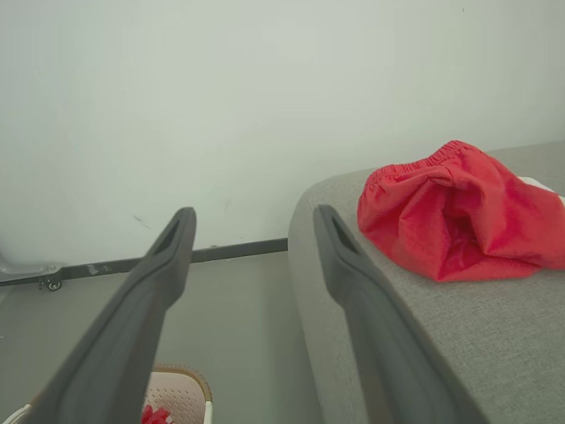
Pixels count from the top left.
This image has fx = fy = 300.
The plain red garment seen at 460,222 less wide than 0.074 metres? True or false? false
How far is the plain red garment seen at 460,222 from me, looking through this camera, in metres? approx. 0.286 metres
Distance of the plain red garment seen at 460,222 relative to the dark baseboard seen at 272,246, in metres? approx. 0.704 metres
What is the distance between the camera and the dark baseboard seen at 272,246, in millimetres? approx. 979 millimetres
